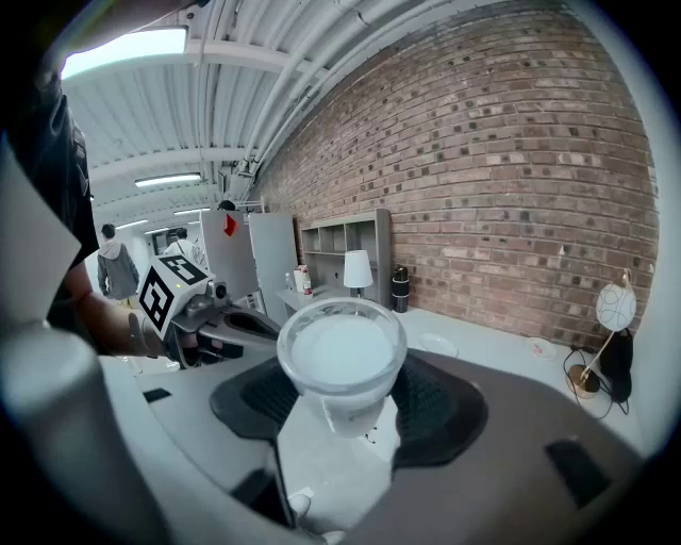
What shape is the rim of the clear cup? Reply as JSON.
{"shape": "round"}
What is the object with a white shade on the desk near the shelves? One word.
lamp
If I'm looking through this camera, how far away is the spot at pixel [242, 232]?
141.6 centimetres
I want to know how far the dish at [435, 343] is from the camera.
59.0 centimetres
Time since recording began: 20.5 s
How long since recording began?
20.5 s
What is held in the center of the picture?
a clear cup of white contents
